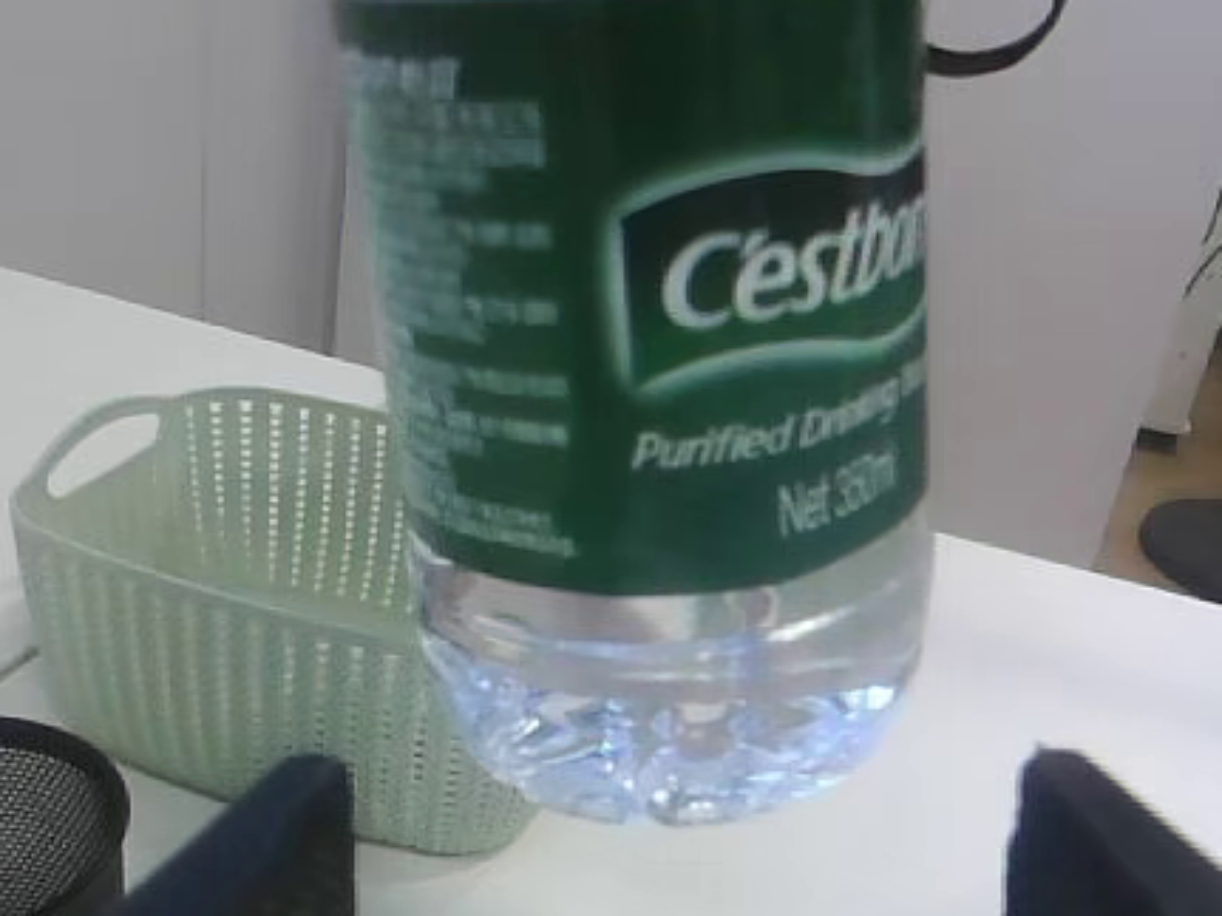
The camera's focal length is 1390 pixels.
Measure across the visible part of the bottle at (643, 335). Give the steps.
Physical size: about 5.3 cm
Edge pixels: (384, 339), (926, 331)
Size in the image = sqrt((926 - 384)^2 + (339 - 331)^2) = 542 px
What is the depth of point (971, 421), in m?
1.778
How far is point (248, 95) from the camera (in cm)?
160.8
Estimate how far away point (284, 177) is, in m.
1.734
